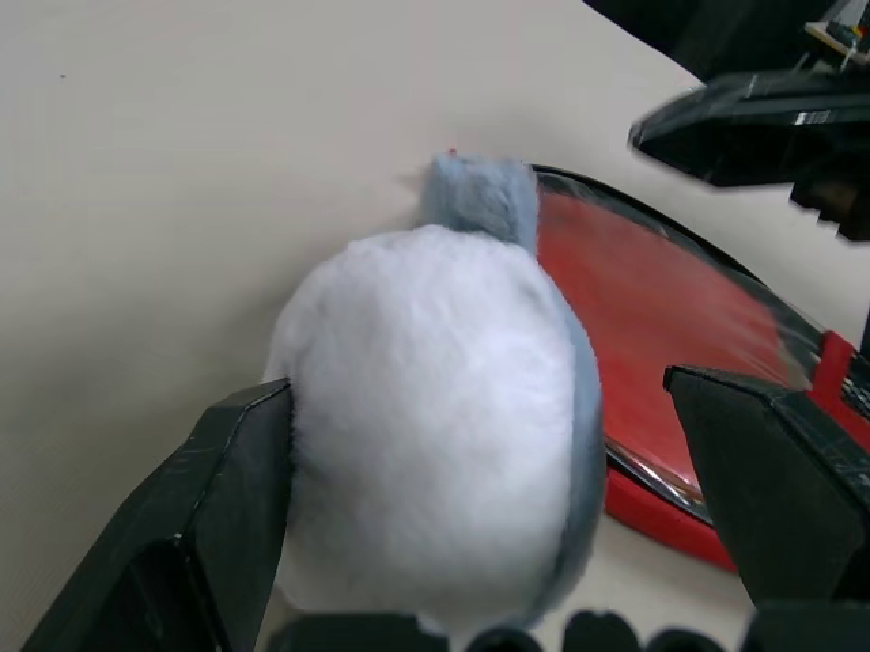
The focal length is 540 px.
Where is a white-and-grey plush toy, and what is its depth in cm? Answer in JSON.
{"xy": [443, 433], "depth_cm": 7.8}
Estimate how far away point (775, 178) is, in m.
0.147
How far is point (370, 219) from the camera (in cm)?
19.6
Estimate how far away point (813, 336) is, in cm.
24.0
